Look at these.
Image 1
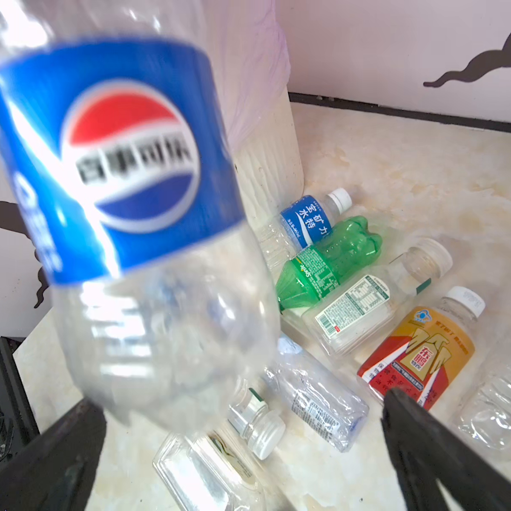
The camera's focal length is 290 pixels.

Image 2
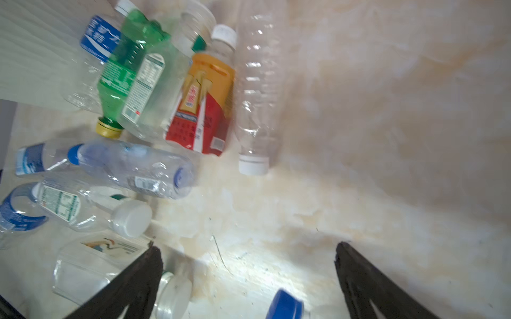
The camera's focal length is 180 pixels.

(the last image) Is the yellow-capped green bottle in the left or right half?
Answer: left
